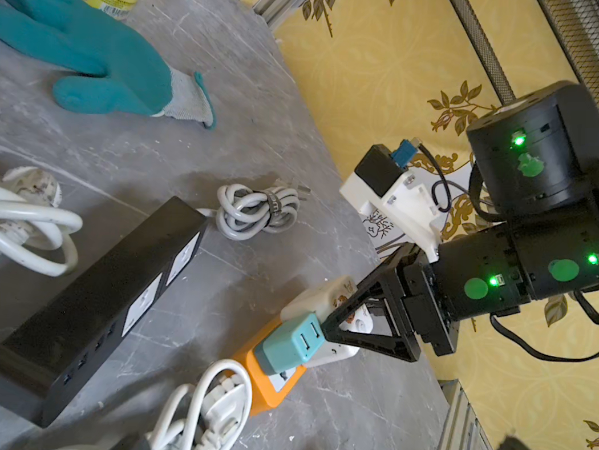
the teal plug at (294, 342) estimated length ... 6cm
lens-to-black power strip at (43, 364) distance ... 18cm
